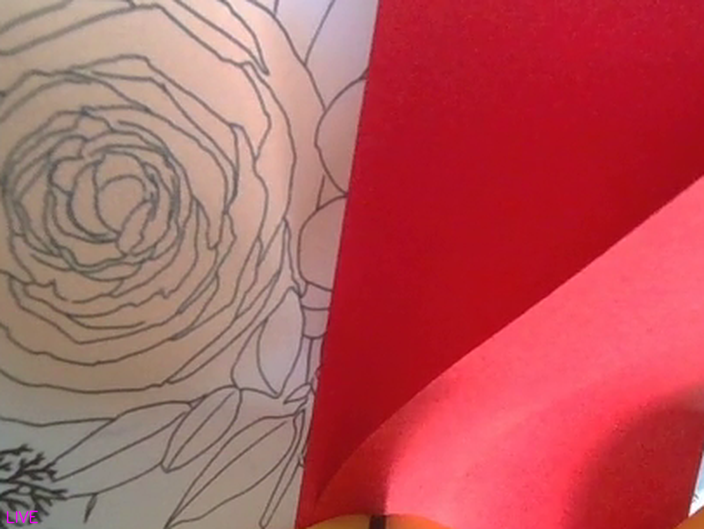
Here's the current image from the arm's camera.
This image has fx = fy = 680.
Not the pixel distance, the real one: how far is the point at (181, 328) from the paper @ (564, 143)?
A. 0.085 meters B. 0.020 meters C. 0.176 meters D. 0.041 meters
D
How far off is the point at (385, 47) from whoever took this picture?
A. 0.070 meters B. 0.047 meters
A
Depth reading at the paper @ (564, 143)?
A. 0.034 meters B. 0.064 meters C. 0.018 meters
B
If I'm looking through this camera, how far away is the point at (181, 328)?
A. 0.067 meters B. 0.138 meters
A
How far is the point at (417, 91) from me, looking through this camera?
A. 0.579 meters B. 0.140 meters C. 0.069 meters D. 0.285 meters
C
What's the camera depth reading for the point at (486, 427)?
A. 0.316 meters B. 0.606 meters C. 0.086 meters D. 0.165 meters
C
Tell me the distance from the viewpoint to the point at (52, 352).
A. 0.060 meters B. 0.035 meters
A
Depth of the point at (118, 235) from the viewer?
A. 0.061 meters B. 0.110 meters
A
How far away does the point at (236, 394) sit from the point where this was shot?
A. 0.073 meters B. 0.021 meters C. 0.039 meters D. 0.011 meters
A
